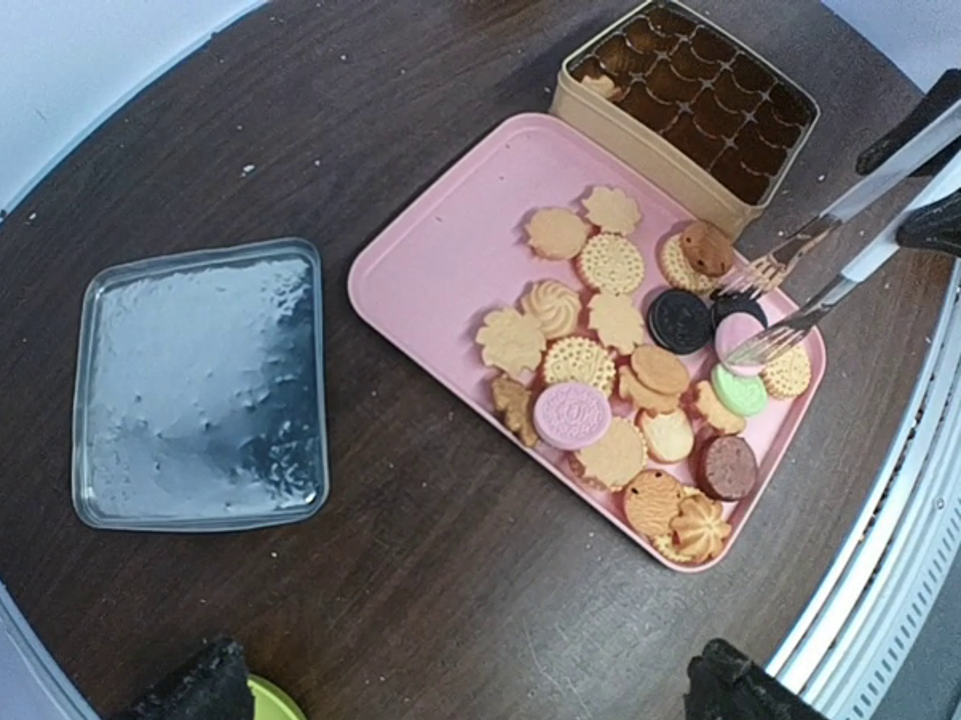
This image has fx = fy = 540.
(1) Asked to hand over the left-hand one of the two as seen in the picture, which would you give, the green cookie @ (743, 395) or the pink cookie @ (572, 415)?
Solution: the pink cookie
(2) Seen from the camera, does reaching the dark red cookie @ (728, 466) from its left put the hand between the pink cookie @ (572, 415) and the dark red cookie @ (728, 466)?
Solution: yes
